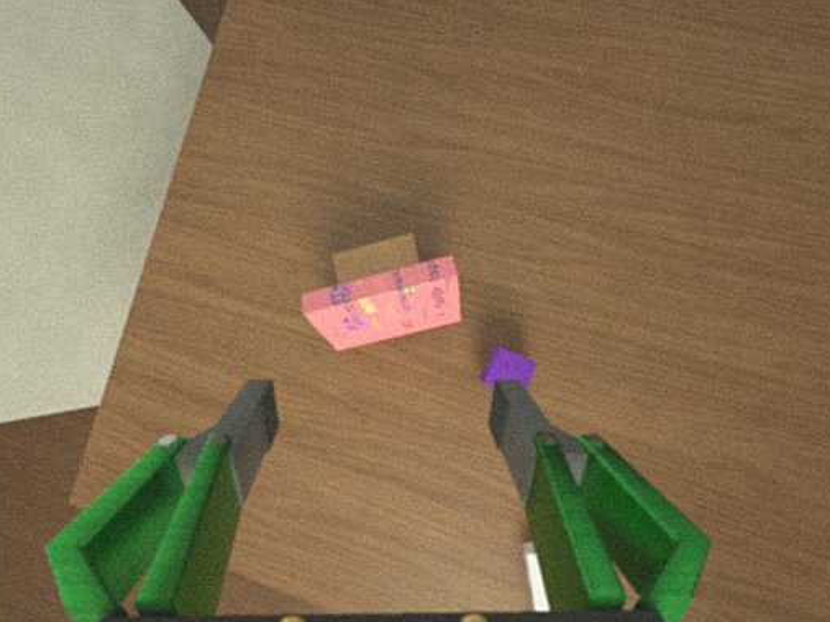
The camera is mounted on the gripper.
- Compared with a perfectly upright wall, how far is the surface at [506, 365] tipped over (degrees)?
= 90
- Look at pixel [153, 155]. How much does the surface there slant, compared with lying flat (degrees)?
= 90
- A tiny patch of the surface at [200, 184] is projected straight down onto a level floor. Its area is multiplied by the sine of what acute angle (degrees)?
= 90
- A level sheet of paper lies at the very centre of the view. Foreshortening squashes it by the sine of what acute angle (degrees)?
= 84
